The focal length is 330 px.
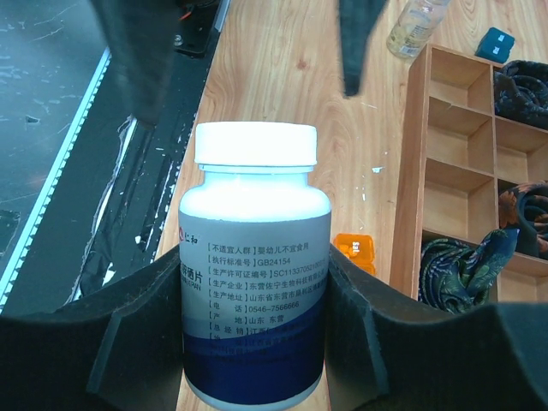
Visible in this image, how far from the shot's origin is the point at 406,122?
0.427 meters

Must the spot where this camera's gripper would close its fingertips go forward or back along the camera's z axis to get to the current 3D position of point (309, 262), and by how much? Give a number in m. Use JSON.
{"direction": "back", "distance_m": 0.053}

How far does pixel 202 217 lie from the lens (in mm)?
92

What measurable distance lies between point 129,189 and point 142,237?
0.055 m

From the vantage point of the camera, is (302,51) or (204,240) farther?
(302,51)

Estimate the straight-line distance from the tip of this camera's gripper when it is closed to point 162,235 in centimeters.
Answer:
21.8

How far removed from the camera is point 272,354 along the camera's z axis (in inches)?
3.74

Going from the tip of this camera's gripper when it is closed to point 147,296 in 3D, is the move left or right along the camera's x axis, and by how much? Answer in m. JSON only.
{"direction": "left", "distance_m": 0.026}

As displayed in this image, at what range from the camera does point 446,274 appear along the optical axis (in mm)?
299

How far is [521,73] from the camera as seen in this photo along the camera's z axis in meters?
0.415

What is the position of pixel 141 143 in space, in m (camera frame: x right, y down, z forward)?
(-0.145, -0.067, 0.371)

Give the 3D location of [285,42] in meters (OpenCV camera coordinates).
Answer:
(0.019, -0.221, 0.455)

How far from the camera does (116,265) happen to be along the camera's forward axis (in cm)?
32.3

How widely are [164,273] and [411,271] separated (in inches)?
10.75

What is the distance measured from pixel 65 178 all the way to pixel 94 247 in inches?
3.23

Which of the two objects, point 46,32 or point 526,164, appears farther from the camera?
point 526,164

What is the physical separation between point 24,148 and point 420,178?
16.52 inches

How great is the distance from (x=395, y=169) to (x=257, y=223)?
1.171 feet

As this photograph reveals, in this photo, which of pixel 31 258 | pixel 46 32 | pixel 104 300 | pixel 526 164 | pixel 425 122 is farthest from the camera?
pixel 526 164

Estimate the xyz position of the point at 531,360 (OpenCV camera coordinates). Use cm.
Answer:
(2.5, 1.5, 3.1)

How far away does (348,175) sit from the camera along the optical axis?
15.52 inches

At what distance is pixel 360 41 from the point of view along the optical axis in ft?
0.322

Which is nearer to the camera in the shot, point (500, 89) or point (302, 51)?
point (500, 89)

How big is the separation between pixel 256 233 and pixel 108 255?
288 mm

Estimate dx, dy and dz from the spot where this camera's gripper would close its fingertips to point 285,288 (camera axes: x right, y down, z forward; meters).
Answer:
(0.010, 0.004, -0.056)

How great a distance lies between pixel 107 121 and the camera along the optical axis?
373 millimetres

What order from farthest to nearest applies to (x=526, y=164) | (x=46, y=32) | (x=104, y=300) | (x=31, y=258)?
1. (x=526, y=164)
2. (x=46, y=32)
3. (x=31, y=258)
4. (x=104, y=300)
